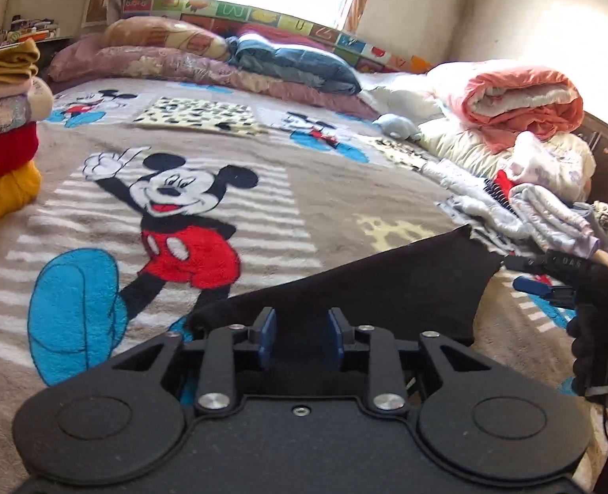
Question: Could you work out the distance between the spot at pixel (x=489, y=211) and the spot at pixel (x=476, y=279) (cm)? Just the number.
Answer: 30.9

Question: Work out how far the spot at pixel (x=129, y=445) is from the spot at pixel (x=318, y=254). Answer in cm. Just the number.
Answer: 24.9

Question: In this picture, how far from the camera is the spot at pixel (x=129, y=445) (cm)? Just the number.
Answer: 4.0

Question: What's the as-the-crow-flies distance from the spot at pixel (x=501, y=89) to the spot at pixel (x=371, y=54) (cm)? Just the number.
Answer: 95.3

Question: In this image, is the spot at pixel (x=501, y=89) over 46 cm away from the camera? Answer yes or no.
Answer: Yes.

Question: the depth at the spot at pixel (x=318, y=254) (cm)? Just the number.
Answer: 28.2

Question: From this vantage point, how far off is the spot at pixel (x=476, y=279) (cm)? Just the number.
Answer: 30.7

Question: Is the spot at pixel (x=489, y=211) at less than 100 cm from the camera? Answer yes or no.
Answer: Yes.

